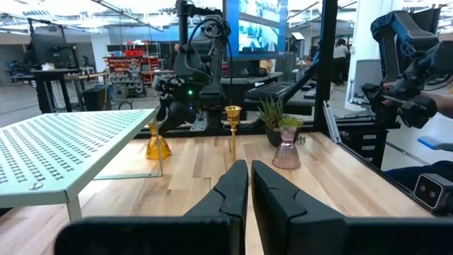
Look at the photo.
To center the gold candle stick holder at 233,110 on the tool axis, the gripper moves 0.2 centimetres to the left and 5.1 centimetres down.
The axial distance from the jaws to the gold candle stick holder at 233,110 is 29.6 centimetres.
